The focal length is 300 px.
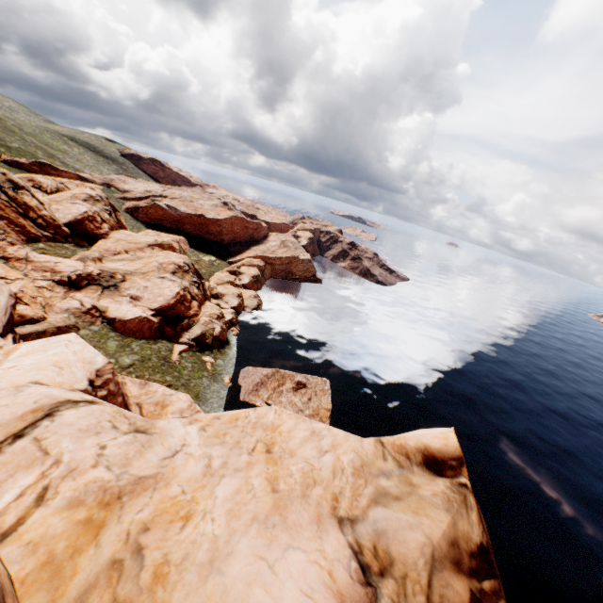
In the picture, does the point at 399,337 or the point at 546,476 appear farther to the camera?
the point at 399,337

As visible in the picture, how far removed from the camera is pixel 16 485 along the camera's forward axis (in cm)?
657

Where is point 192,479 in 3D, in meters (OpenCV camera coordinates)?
(-3.15, 5.14, 8.72)

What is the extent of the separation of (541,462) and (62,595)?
191 feet

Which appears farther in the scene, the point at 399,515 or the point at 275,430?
the point at 275,430

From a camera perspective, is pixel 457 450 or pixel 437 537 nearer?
pixel 437 537

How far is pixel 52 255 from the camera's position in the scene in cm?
4394

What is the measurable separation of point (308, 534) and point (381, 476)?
3645 mm

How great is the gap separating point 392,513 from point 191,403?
24.5m

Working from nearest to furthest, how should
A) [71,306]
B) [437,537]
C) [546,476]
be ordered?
[437,537], [71,306], [546,476]

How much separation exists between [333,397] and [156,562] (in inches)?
1576

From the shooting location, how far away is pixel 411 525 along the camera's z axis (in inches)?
379

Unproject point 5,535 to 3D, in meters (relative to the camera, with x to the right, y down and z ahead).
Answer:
(-5.67, 4.48, 5.77)

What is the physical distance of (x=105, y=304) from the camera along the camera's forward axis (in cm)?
3934

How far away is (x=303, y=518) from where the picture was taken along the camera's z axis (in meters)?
8.55

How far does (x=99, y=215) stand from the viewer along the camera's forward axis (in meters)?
55.2

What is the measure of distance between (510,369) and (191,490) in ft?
270

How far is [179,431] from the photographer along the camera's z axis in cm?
1020

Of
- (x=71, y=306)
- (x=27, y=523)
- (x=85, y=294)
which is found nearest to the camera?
(x=27, y=523)

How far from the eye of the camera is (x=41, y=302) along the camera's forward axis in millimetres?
35094

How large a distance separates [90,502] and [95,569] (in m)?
1.42

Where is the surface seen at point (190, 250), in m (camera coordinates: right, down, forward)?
(-26.87, -12.46, 73.19)

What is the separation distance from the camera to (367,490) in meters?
10.1
